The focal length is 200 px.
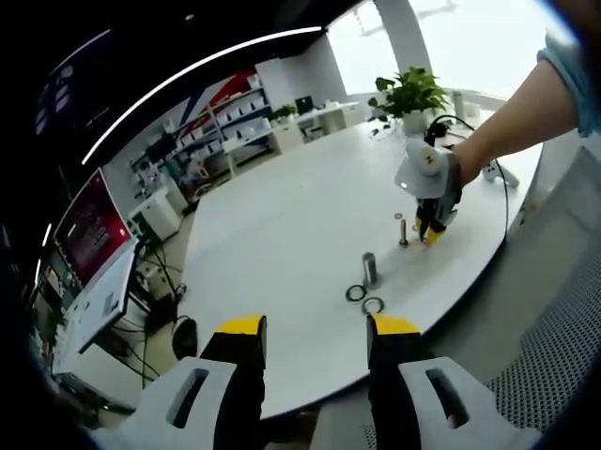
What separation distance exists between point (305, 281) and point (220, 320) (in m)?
0.206

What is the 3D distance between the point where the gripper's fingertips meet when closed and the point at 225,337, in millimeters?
61

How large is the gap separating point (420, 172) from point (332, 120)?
3.335 m

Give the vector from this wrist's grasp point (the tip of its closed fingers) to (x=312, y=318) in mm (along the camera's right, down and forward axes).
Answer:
(3, 100, 188)

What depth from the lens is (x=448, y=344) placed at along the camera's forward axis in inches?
7.85

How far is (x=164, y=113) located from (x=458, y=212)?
598.5 centimetres

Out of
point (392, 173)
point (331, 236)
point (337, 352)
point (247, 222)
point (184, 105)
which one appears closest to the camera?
point (337, 352)

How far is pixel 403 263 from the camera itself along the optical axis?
1.093 ft

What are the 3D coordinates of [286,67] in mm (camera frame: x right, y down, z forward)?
(-627, -3990, 3707)

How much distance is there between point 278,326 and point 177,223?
360.2 centimetres

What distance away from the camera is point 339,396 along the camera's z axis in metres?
0.202

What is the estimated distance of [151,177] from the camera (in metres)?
3.244

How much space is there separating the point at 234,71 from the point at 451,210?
18.297 ft

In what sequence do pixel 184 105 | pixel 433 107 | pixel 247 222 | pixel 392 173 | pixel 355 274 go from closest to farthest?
pixel 355 274 < pixel 392 173 < pixel 247 222 < pixel 433 107 < pixel 184 105

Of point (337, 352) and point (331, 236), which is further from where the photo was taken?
point (331, 236)

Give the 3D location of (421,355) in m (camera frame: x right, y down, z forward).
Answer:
(0.045, 0.052, 0.061)

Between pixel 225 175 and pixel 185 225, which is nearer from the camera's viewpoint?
pixel 185 225

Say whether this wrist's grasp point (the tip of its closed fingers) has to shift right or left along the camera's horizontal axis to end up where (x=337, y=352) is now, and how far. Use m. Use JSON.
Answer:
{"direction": "right", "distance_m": 0.040}

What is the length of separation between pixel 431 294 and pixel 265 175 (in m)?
0.904

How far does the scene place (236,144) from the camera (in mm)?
2532

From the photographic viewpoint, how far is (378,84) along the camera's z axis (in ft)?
2.443

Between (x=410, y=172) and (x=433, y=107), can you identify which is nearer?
(x=410, y=172)

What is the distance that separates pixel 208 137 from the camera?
4.070m

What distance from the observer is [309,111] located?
10.289ft

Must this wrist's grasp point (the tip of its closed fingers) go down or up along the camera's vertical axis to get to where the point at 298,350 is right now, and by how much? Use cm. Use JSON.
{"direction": "down", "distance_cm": 14.1}

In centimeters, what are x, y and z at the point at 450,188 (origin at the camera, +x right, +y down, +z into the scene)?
(19.4, -5.6, 22.7)

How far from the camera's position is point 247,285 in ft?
1.367
